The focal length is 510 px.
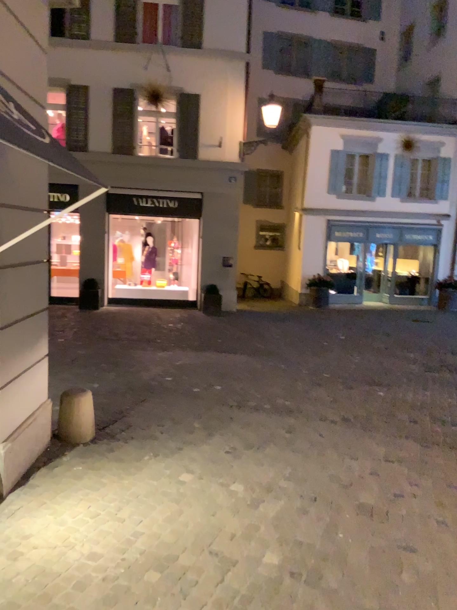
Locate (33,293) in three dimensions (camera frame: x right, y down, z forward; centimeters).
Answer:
(-149, -4, 388)

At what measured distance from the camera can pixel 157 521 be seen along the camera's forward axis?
3.17 m

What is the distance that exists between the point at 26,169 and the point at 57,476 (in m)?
2.25

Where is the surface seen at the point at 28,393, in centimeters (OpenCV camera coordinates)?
(-151, 72, 383)

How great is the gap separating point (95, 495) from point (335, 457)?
204 cm

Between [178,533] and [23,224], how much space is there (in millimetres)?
2397

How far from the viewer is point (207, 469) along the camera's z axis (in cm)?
399

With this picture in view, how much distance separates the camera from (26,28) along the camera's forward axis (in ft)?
11.6

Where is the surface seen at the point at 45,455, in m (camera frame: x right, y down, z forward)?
(-1.46, 1.26, 4.05)

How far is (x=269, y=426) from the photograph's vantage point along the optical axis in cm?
497

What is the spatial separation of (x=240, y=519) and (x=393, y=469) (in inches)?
62.8

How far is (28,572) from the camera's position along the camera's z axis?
2.61m

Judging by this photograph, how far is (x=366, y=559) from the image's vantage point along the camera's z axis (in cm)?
290

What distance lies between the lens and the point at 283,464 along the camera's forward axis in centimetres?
416

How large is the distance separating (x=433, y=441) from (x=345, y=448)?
0.95 m

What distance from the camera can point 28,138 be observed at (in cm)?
212

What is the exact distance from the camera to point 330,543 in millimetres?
3047
